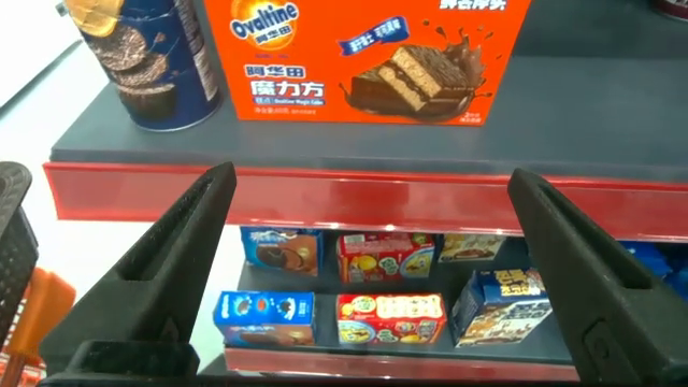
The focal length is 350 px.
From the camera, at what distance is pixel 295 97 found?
0.23 m

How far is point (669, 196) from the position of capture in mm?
221

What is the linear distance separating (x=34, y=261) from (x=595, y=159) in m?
0.47

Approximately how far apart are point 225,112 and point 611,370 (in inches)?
9.80

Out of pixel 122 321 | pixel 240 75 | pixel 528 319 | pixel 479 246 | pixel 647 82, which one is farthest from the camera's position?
pixel 479 246

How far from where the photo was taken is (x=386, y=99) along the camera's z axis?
23.1 centimetres

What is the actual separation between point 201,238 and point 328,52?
15.1cm

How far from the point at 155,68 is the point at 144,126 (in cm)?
4.8

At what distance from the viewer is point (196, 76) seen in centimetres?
22.9

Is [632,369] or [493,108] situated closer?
[632,369]

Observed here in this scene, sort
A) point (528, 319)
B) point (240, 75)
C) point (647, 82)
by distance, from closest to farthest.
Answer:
1. point (240, 75)
2. point (647, 82)
3. point (528, 319)

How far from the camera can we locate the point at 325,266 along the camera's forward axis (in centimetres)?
61.4

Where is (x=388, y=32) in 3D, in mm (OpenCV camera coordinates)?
(25, -93, 197)

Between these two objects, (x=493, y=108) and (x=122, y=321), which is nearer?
(x=122, y=321)

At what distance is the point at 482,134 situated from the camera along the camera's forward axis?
0.24 m

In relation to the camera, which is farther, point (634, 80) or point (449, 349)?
point (449, 349)

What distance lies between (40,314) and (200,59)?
26.6 centimetres

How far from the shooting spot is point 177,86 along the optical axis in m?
0.23

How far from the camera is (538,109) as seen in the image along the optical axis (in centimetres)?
26.0

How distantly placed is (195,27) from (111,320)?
20.4 centimetres

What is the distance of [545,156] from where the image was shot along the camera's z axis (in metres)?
0.23

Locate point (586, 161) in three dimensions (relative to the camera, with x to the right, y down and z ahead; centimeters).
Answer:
(15.6, -2.3, 22.5)

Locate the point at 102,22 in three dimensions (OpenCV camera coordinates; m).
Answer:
(-0.134, -0.097, 0.192)
